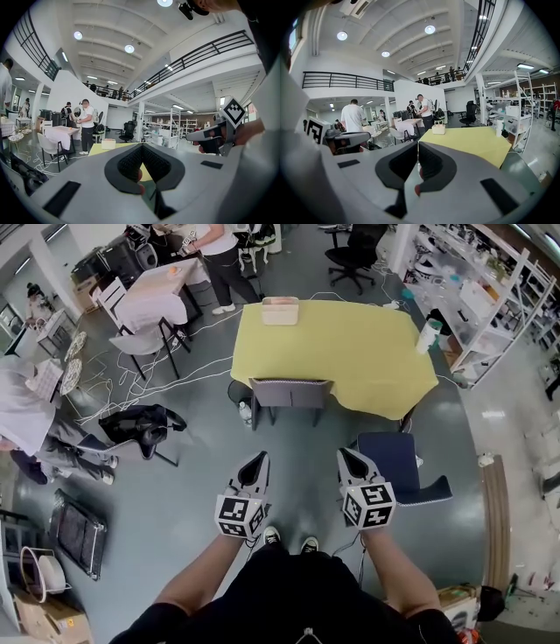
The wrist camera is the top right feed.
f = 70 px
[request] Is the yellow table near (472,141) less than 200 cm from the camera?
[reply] Yep.
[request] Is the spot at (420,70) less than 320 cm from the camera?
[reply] Nope.
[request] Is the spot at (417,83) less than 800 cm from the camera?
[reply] Yep.
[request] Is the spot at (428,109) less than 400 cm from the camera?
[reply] Yep.
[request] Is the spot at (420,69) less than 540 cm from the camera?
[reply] Nope.
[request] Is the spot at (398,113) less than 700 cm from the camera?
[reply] Yep.
